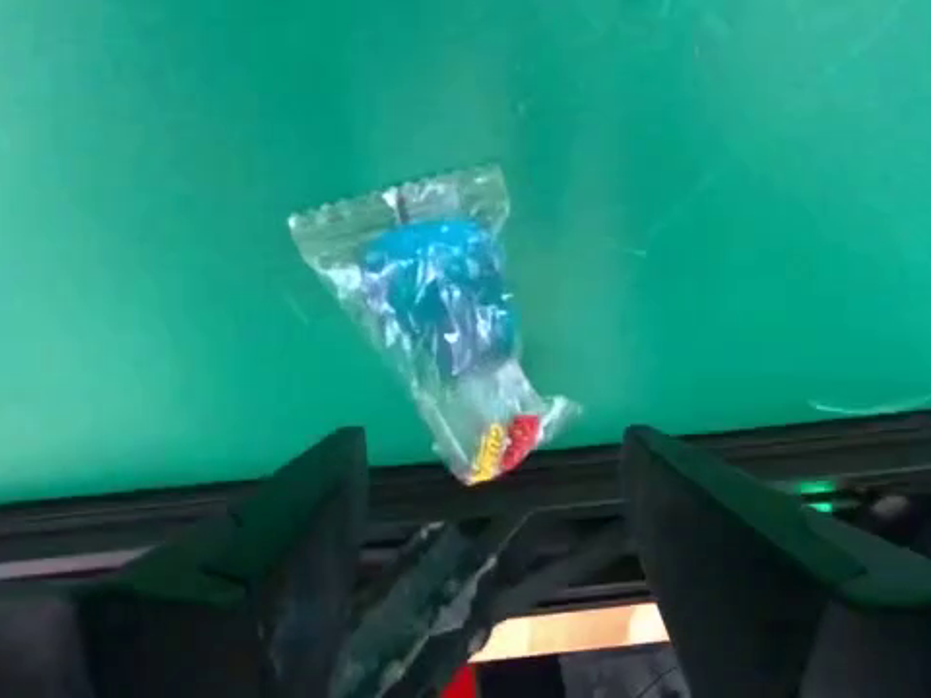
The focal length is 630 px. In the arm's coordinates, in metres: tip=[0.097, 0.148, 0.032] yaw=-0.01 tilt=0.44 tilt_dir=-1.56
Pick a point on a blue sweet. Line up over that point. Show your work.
Blue sweet: pixel (435, 313)
Spot straight below the gripper: (493, 326)
Offset right in the image ~ -0.012 m
Offset up in the image ~ 0.005 m
Image right, in the arm's axes = (cos(yaw), sin(yaw)) = (cos(-0.01), sin(-0.01)) = (1.000, -0.010)
Image up, in the arm's axes = (-sin(yaw), cos(yaw)) = (0.010, 1.000)
Move = offset right * image right + offset up * image up = -0.012 * (1.000, -0.010) + 0.005 * (0.010, 1.000) = (-0.012, 0.005) m
Goal = tip + move = (0.097, 0.148) + (-0.012, 0.005) = (0.085, 0.153) m
Length of the move = sqrt((-0.012)**2 + 0.005**2) = 0.013 m
Lined up already (within 0.02 m)? 0.013 < 0.02, so yes
